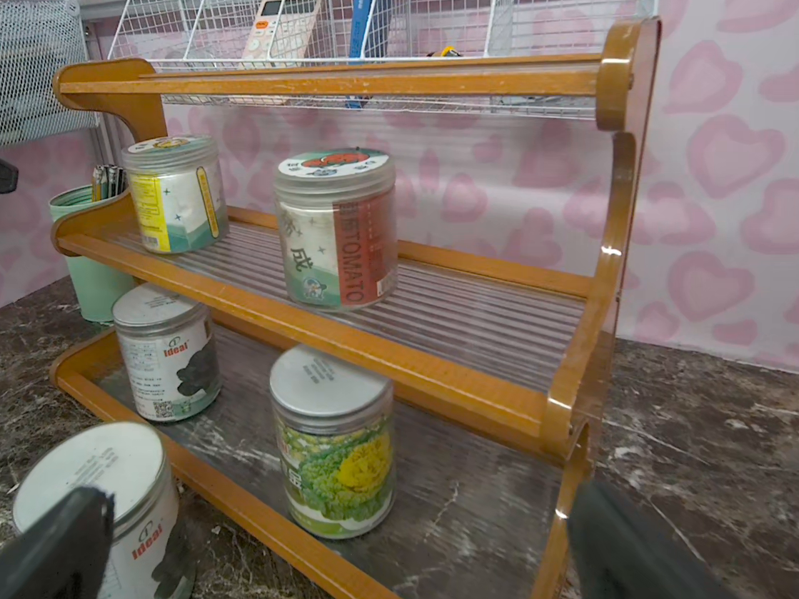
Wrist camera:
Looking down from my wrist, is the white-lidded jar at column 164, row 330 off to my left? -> Yes
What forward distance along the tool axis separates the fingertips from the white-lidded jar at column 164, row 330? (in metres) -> Approx. 0.277 metres
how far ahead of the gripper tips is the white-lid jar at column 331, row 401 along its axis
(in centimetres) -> Approx. 16.7 centimetres
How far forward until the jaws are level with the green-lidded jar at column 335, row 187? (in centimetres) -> Approx. 21.4 centimetres
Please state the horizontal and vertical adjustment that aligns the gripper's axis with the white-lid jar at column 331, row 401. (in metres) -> 0.003 metres to the left / 0.133 metres down
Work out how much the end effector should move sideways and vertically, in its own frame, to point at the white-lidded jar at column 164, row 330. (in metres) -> 0.150 metres to the left / 0.163 metres down
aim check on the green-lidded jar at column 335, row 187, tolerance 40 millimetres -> Yes
